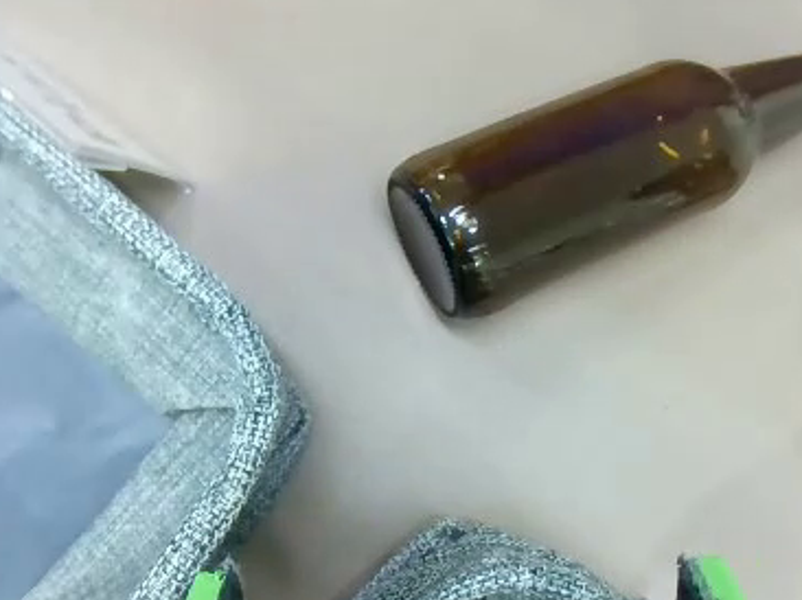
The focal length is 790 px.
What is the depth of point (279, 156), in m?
0.264
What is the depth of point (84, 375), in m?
0.237
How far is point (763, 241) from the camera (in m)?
0.288
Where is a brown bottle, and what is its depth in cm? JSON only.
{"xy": [507, 204], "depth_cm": 22.6}
